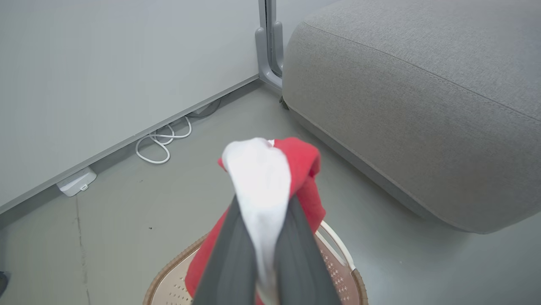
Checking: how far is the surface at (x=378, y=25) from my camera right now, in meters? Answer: 0.367
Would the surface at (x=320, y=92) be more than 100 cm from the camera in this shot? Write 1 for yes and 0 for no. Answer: 0
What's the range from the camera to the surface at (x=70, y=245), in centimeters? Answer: 48.3
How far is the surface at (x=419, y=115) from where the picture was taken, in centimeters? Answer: 31.2
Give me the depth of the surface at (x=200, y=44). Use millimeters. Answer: 587
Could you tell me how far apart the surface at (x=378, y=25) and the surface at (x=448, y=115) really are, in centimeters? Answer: 20.3
